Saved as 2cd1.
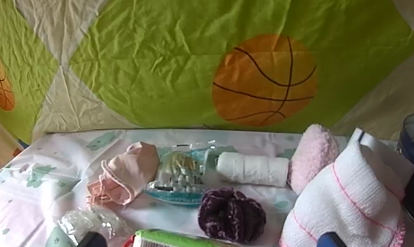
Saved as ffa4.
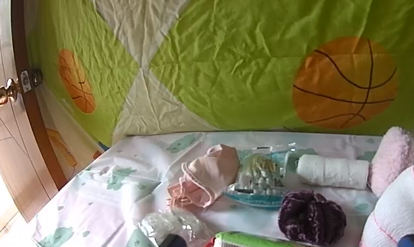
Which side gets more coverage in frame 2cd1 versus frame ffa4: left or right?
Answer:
Right.
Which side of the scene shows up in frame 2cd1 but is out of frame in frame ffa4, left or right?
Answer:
Right.
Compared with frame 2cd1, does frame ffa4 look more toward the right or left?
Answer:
Left.
